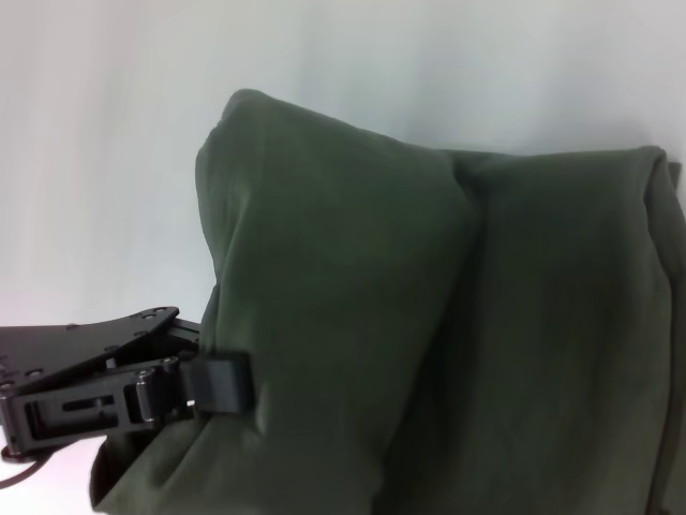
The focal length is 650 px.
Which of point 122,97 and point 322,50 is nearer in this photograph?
point 322,50

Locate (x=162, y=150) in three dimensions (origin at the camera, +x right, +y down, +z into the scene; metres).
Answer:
(-0.149, -0.086, 0.518)

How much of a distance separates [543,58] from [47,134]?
0.509 metres

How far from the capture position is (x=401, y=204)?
26.4 centimetres

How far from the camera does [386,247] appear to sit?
0.835 ft

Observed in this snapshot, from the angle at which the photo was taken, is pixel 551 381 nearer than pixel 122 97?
Yes

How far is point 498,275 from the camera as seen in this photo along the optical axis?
0.966 ft

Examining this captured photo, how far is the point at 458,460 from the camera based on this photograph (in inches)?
11.20

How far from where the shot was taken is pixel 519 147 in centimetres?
32.7

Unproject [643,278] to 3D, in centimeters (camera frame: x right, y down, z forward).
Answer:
(12.3, 0.8, 27.5)

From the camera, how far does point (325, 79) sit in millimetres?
415

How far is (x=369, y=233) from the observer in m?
0.253

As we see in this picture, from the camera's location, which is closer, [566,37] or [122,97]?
[566,37]

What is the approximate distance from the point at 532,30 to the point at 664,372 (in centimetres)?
17.7

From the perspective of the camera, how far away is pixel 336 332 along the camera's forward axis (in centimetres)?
24.1

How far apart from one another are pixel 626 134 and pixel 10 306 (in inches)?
23.70

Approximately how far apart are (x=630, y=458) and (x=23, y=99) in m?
0.675

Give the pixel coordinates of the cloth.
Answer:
(429, 323)
